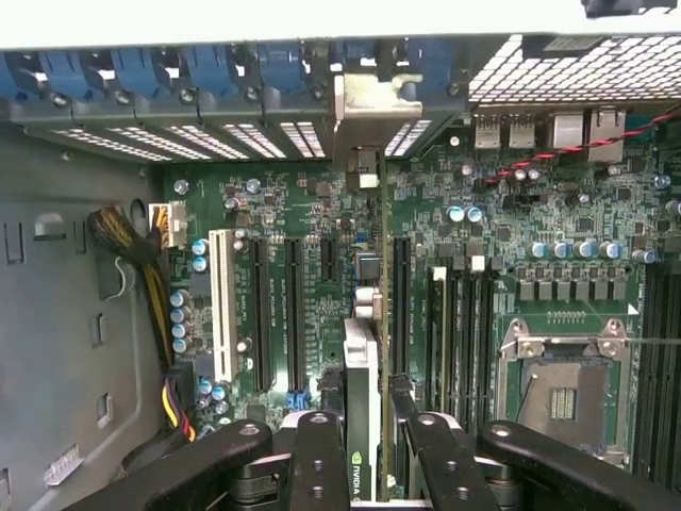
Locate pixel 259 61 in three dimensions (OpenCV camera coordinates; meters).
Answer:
(-0.024, -0.059, 0.123)

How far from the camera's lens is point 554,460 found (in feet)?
0.29

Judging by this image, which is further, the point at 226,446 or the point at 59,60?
the point at 59,60

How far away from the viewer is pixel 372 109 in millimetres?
122

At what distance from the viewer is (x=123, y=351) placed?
8.33 inches

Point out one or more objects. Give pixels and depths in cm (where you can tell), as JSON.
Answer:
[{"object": "gpu", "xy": [362, 363]}, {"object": "green board", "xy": [310, 203], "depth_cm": 24.0}]

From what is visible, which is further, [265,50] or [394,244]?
[394,244]

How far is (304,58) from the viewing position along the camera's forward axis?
0.12 metres

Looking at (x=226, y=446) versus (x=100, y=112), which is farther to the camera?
(x=100, y=112)

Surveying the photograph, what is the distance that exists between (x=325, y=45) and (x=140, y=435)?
21.7cm

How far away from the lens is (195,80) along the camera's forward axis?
0.388 feet

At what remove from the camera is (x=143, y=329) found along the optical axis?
230 mm

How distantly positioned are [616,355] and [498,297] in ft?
0.25

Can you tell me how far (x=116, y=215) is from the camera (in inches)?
6.99

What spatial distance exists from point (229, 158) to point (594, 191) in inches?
8.03

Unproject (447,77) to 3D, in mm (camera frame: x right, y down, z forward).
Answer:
(30, -52, 117)

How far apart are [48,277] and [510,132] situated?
22.3 centimetres

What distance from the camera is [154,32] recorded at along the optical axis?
0.286ft
